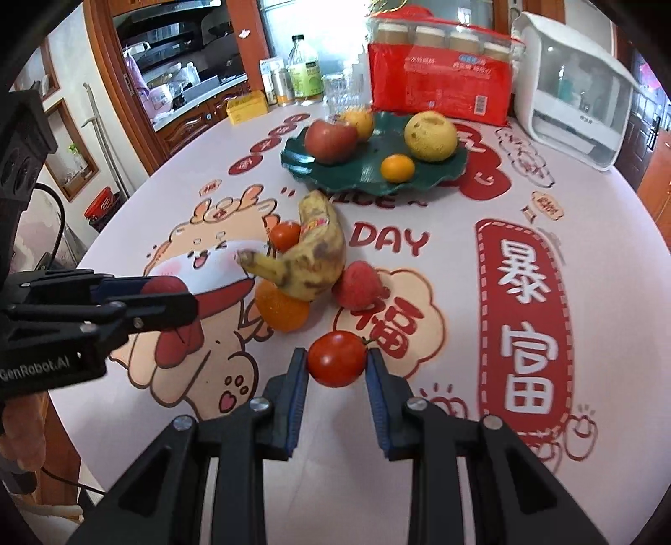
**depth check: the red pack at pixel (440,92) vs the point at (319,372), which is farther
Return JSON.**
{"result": "red pack at pixel (440,92)"}

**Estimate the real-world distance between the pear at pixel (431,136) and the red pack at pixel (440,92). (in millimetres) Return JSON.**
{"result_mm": 238}

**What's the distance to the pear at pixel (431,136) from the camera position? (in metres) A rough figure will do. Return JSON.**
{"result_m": 0.24}

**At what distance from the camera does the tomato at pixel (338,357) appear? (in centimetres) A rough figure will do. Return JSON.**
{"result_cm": 10}

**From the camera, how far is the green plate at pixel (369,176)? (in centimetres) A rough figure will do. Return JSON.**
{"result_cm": 27}

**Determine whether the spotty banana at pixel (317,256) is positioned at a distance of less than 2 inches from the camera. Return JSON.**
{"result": false}

